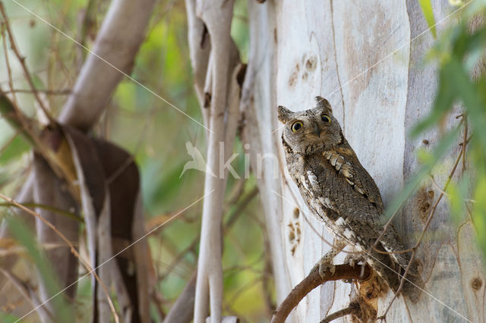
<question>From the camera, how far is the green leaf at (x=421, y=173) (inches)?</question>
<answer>21.0</answer>
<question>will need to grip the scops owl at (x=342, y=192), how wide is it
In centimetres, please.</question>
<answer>6.2</answer>
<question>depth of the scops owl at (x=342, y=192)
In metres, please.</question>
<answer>0.728</answer>
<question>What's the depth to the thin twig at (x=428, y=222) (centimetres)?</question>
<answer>65.6</answer>
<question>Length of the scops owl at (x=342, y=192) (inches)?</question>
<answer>8.3</answer>
